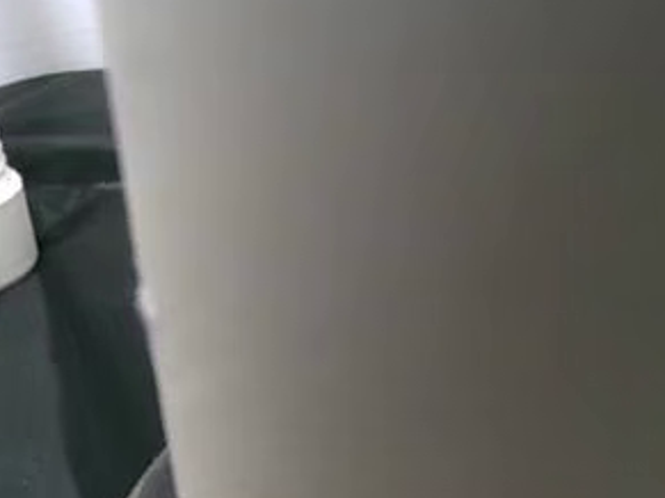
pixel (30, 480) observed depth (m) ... 0.255
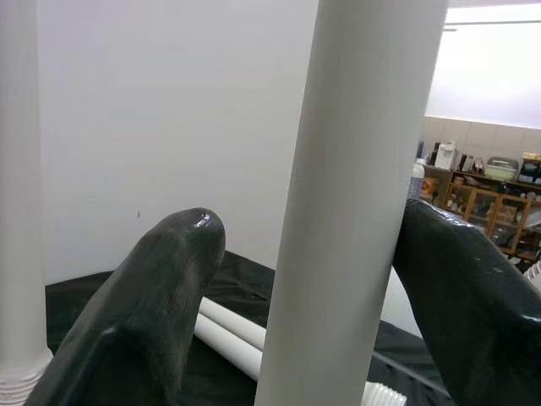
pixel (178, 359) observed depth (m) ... 0.067
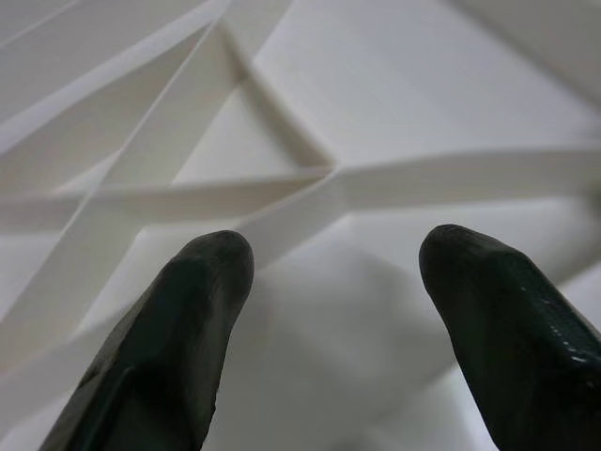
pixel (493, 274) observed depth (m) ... 0.069
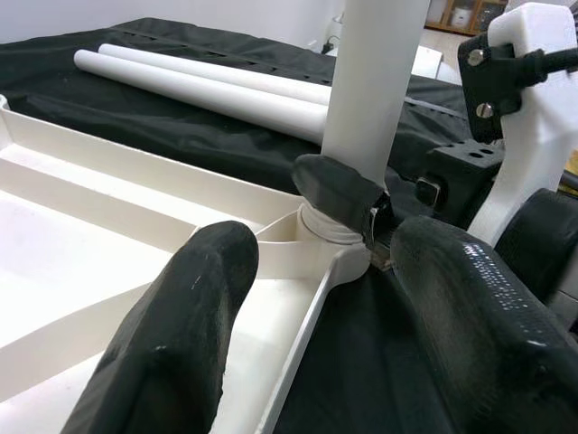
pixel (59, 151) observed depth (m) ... 0.303
